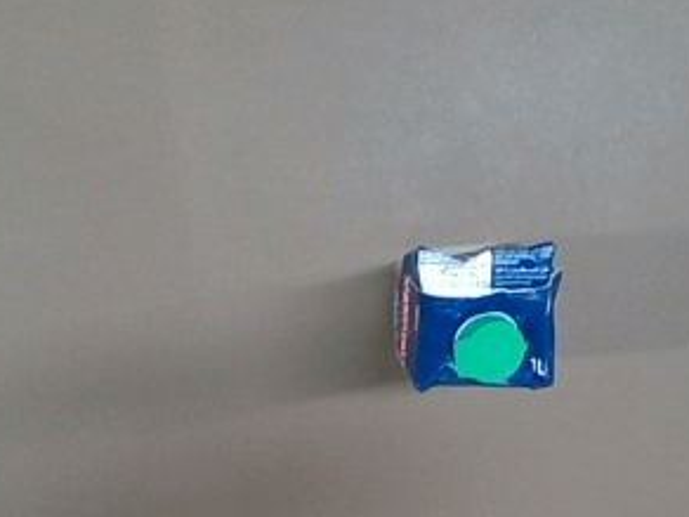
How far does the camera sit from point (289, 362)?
~62.7cm

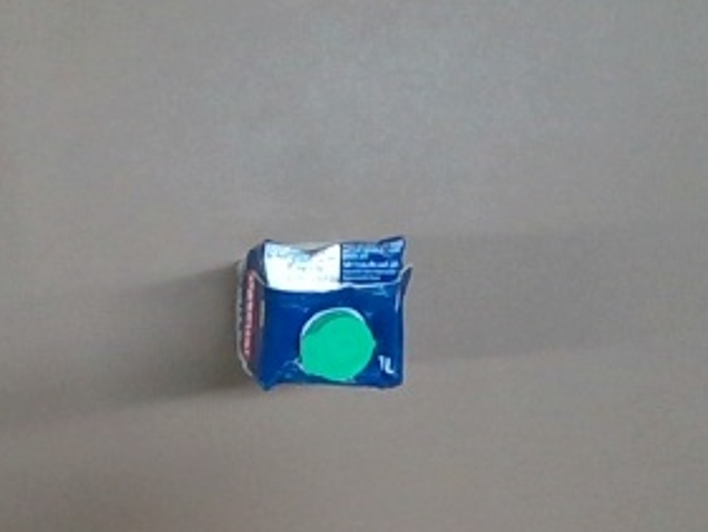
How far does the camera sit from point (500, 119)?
~64.8cm

